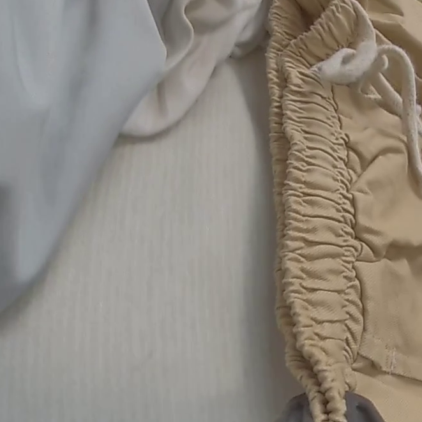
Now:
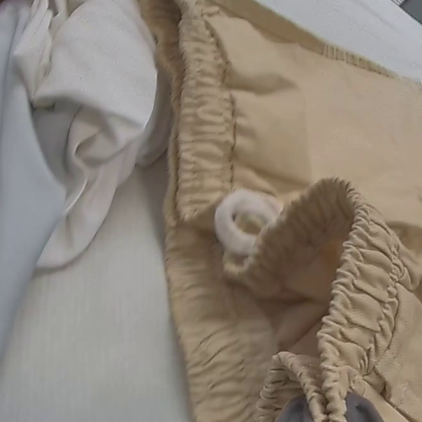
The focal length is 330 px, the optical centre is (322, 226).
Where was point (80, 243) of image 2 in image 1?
[173, 113]
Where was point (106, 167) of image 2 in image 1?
[211, 36]
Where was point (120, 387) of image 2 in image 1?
[213, 275]
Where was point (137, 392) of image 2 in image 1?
[232, 282]
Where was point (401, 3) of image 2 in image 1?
out of view
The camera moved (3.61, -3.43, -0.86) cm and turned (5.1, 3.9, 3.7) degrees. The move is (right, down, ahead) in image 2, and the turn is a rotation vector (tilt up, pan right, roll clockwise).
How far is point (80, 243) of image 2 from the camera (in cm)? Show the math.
Match in image 1: (173, 113)
Lens distortion: too large to triangulate
Depth by eye: about 11.5 cm
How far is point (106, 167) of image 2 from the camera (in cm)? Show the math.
Match in image 1: (211, 36)
Lens distortion: too large to triangulate
Depth by eye: about 12.1 cm
